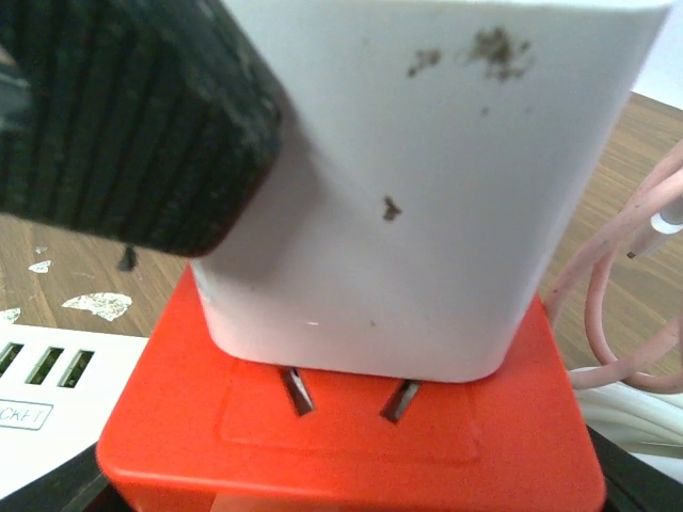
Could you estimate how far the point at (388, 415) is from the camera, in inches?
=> approximately 2.1 in
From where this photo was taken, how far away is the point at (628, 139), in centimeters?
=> approximately 29.9 cm
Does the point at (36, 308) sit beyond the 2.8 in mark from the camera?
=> yes
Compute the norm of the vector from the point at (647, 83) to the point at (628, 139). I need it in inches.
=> approximately 4.7 in
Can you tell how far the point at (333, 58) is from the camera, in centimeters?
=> approximately 3.1 cm
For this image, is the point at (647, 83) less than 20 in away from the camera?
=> yes
